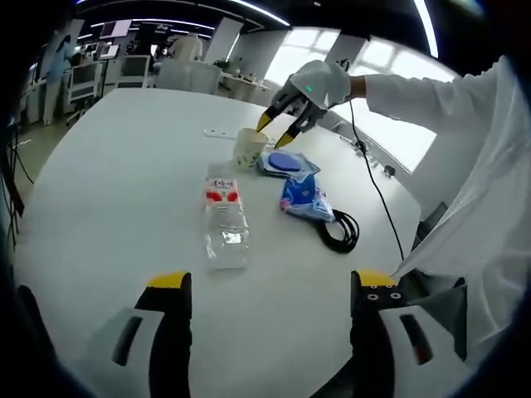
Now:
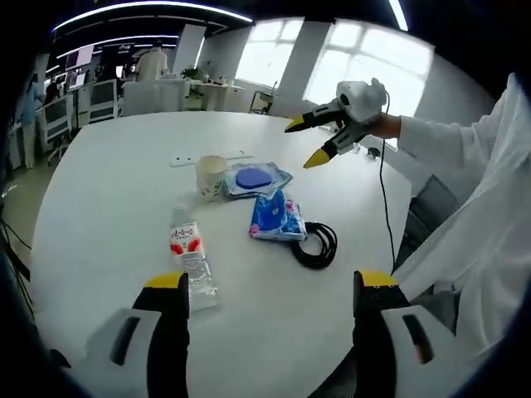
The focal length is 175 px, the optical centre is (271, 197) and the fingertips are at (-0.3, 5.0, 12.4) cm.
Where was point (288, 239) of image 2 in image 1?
[317, 218]
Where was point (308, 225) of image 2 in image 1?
[334, 212]
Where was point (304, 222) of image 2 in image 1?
[331, 208]
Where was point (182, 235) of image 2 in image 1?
[221, 185]
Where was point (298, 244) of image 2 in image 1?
[324, 226]
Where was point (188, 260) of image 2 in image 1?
[226, 208]
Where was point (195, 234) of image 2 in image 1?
[235, 187]
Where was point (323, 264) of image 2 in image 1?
[346, 250]
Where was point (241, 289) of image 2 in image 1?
[269, 255]
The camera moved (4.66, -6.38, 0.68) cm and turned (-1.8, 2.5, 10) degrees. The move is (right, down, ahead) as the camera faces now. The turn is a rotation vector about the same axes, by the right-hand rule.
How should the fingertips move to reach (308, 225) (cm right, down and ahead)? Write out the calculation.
Same point in image 1: (334, 212)
Lens distortion: small
Without the rotation = (334, 212) rotated by (1.8, -2.5, -10) degrees = (327, 196)
Parallax in y = 196 - 225 = -29 px
Pixels from centre = 196 - 197 = -1 px
Depth = (focal length * move down - pixels from centre * move ahead) / parallax = (175 * (-6.38) - (-1) * 0.68) / (-29) = (-1116.5 - (-0.68)) / (-29) = -1115.82 / (-29) = 38.5 cm
Right of the camera ~ 8.2 cm
Down from the camera ~ 6.4 cm
From the fingertips = (right, down, depth) - fingertips = (8.2, 6.4, 38.5) - (-0.3, 5.0, 12.4) = (8.5, 1.4, 26.1) cm
Between the fingers? no
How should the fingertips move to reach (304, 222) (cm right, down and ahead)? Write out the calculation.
Same point in image 1: (331, 208)
Lens distortion: small
Without the rotation = (331, 208) rotated by (1.8, -2.5, -10) degrees = (323, 193)
Parallax in y = 193 - 222 = -29 px
Pixels from centre = 193 - 197 = -4 px
Depth = (focal length * move down - pixels from centre * move ahead) / parallax = (175 * (-6.38) - (-4) * 0.68) / (-29) = (-1116.5 - (-2.72)) / (-29) = -1113.78 / (-29) = 38.4 cm
Right of the camera = (x - centre x) * depth / focal length = (304 - 271) * 38.4 / 175 = 7.2 cm
Down from the camera = (y - centre y) * depth / focal length = (222 - 197) * 38.4 / 175 = 5.5 cm
From the fingertips = (right, down, depth) - fingertips = (7.2, 5.5, 38.4) - (-0.3, 5.0, 12.4) = (7.5, 0.5, 26.0) cm
Between the fingers? no
